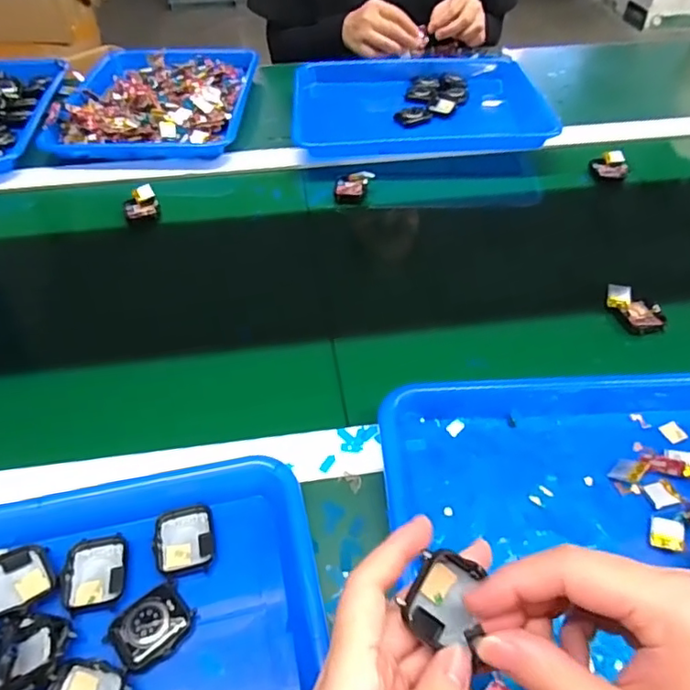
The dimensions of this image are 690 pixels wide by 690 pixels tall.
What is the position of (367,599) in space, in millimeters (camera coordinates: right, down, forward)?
(9, 104, 228)

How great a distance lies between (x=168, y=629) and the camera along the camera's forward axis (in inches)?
12.88

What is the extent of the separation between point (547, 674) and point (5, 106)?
2.927ft

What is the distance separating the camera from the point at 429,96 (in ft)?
2.499

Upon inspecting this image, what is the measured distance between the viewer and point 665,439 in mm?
428

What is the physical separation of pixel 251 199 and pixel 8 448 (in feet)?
1.852

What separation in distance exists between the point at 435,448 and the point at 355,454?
6.0cm

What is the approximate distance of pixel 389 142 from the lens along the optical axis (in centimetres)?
69.9

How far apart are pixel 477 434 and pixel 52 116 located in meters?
0.649

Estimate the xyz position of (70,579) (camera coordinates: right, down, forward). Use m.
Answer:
(-0.171, 0.146, 0.349)

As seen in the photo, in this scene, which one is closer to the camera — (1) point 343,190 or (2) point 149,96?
(1) point 343,190

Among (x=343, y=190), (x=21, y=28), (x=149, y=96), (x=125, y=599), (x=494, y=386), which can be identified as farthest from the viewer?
(x=21, y=28)

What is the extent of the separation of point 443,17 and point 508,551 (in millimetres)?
772

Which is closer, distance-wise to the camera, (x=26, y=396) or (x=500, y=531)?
(x=500, y=531)

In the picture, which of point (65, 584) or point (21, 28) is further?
point (21, 28)

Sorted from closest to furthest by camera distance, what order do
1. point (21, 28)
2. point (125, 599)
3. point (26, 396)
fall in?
1. point (125, 599)
2. point (26, 396)
3. point (21, 28)

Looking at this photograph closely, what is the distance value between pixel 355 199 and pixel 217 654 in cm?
48.1

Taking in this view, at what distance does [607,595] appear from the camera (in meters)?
0.203

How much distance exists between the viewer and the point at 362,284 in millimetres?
1246

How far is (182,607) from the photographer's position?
1.105ft

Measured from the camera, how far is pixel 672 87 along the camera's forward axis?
112.5 centimetres

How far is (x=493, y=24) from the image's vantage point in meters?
1.021

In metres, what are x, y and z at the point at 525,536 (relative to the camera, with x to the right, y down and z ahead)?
(0.119, 0.126, 0.370)
